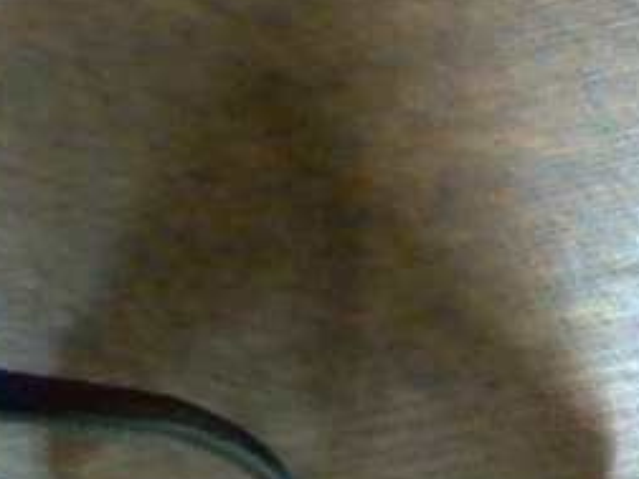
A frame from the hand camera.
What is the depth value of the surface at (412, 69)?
8.8 centimeters
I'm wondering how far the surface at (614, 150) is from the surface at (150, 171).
5.1 centimeters
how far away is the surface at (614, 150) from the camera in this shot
9.0 centimeters
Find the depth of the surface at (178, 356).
10.1 centimeters
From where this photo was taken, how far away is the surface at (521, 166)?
9.1 centimeters
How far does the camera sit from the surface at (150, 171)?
9.3 centimeters
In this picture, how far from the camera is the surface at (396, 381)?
10.0 centimeters
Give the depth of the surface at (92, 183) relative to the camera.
9.4 centimeters
